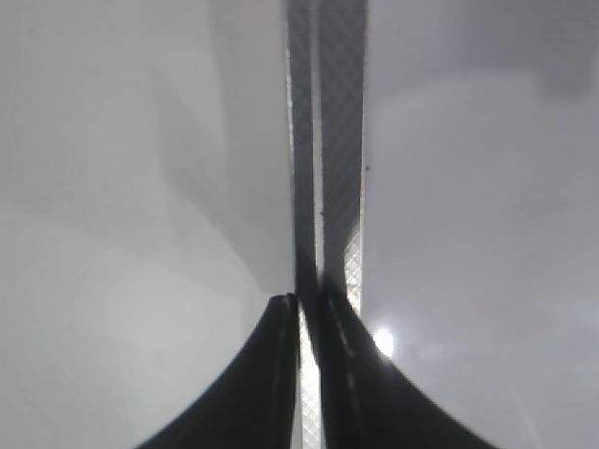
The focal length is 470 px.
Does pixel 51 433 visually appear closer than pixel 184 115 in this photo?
No

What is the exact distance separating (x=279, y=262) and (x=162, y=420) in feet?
0.26

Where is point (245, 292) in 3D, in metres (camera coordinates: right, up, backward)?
(-0.017, -0.022, -0.153)

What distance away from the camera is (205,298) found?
15.4 cm

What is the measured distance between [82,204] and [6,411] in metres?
0.09

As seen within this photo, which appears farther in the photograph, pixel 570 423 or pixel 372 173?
pixel 570 423

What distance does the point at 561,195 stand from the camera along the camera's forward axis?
0.428 ft

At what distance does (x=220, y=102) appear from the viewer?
0.414 feet

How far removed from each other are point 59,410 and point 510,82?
7.14 inches

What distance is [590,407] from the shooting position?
0.575 ft

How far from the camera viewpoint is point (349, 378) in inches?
3.19

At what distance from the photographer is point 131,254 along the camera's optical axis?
14.7cm

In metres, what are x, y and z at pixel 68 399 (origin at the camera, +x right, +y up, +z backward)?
(-0.082, -0.062, -0.172)

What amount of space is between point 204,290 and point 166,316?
1.7 cm

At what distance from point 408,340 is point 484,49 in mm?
93

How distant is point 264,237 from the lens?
0.14m

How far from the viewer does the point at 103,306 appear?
15.5cm

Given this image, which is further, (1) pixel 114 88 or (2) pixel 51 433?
(2) pixel 51 433

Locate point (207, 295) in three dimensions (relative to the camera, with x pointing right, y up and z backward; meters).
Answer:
(-0.030, -0.023, -0.153)

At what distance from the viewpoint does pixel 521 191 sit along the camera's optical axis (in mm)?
130

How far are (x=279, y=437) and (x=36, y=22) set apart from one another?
112mm
